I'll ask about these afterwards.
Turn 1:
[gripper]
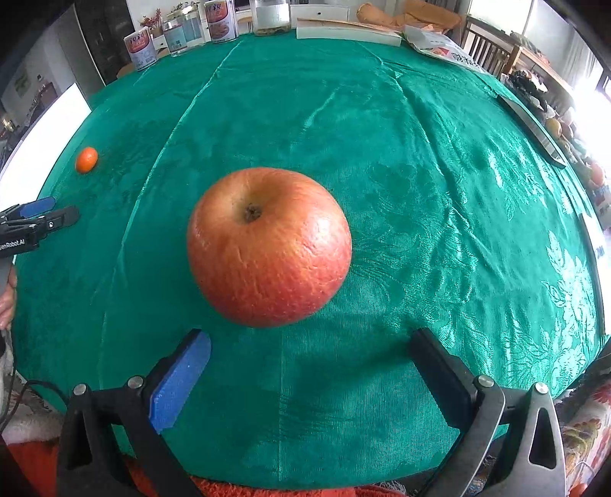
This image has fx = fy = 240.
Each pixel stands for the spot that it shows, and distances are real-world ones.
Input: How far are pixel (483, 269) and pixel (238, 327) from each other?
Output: About 15.2cm.
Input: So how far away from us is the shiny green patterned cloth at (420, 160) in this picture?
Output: About 15.5cm from the camera.
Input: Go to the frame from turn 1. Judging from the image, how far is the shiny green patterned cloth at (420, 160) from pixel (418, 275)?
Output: Approximately 9.5cm.
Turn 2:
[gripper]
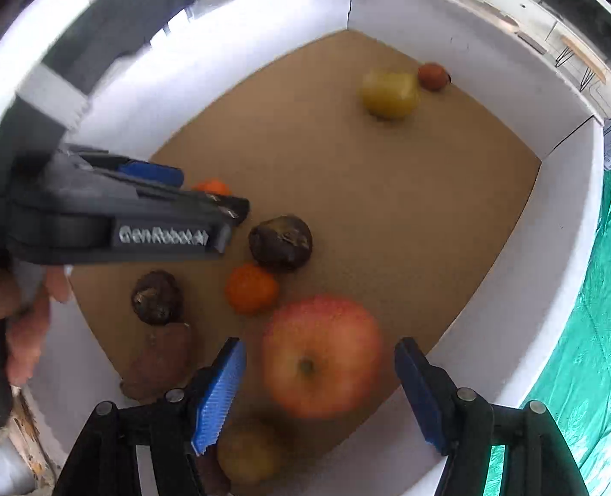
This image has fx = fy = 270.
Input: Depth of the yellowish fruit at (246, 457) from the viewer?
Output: 12.2cm, roughly.
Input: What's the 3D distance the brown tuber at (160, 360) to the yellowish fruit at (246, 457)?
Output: They're about 8.3cm apart.
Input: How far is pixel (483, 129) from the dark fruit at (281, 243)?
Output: About 22.1cm apart.
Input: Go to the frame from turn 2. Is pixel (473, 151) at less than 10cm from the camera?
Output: No.
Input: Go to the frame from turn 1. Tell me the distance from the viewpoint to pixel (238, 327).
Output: It's about 11.2cm away.
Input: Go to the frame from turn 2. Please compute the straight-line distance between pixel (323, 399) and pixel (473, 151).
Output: Approximately 22.6cm.
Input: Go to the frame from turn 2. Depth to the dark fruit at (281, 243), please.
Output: I'd say 15.7cm.
